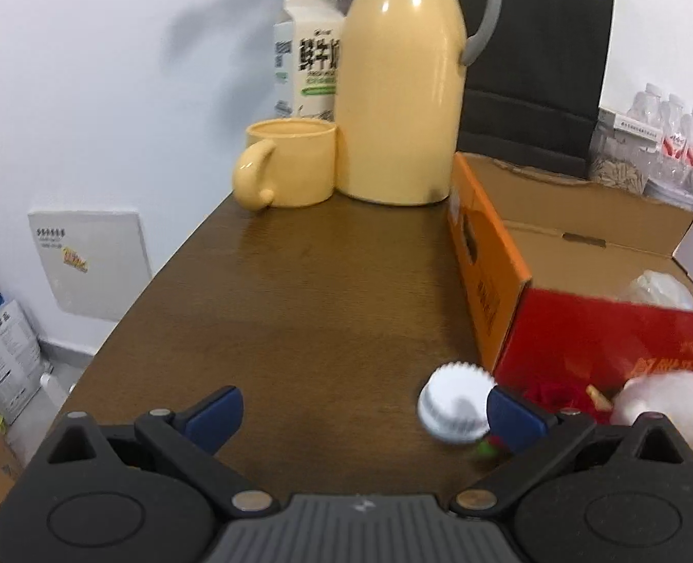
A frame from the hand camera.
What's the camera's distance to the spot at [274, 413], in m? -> Around 0.181 m.
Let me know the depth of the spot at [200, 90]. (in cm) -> About 59.4 cm from the camera.
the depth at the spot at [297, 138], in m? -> Around 0.346 m.
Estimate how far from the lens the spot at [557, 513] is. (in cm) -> Looks like 4.9 cm.
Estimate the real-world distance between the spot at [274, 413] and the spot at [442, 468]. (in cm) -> Best guess: 8.5 cm.
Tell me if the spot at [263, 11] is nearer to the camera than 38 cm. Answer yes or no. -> no
